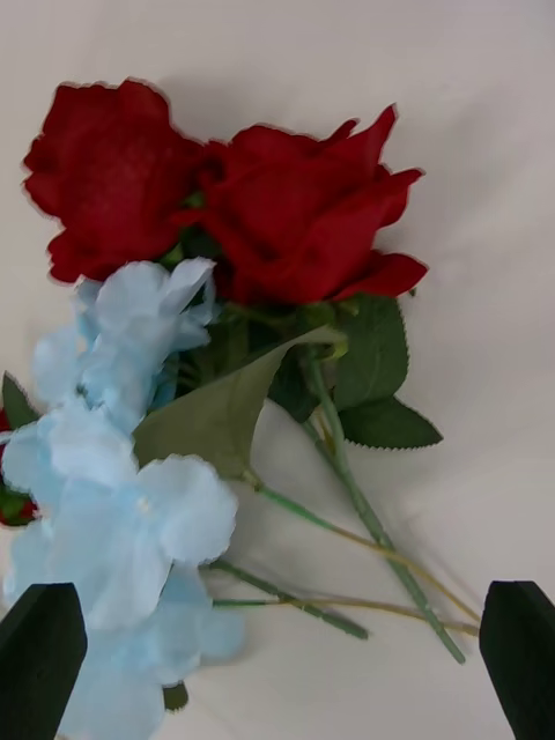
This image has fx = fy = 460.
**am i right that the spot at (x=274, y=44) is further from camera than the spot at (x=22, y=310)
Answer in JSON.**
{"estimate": false}

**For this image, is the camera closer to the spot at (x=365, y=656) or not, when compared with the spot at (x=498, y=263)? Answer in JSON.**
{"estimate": false}

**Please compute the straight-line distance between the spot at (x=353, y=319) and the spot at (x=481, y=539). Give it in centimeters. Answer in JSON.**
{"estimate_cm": 14.3}

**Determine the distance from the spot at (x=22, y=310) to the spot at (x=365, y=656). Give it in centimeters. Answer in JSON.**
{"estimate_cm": 31.1}

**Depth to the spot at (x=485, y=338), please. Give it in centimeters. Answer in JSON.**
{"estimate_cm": 19.8}

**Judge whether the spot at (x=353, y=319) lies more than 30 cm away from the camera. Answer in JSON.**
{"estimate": false}

